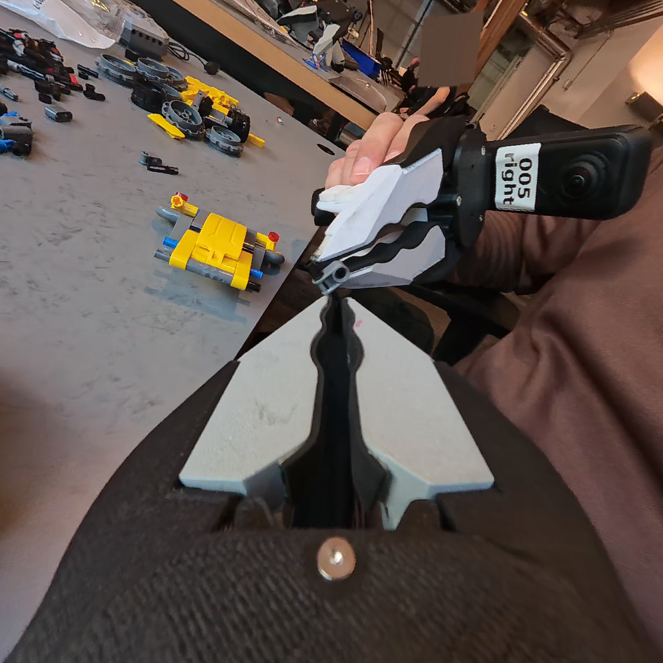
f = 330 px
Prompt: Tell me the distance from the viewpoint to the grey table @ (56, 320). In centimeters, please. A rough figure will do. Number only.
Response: 14

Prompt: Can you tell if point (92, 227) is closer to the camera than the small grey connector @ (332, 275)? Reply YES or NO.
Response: NO

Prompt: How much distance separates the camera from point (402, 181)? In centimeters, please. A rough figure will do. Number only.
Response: 16

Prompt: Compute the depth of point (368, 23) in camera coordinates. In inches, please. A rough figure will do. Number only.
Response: 178

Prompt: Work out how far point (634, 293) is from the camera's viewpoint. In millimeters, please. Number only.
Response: 194

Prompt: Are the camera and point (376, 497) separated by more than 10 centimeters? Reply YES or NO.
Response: NO

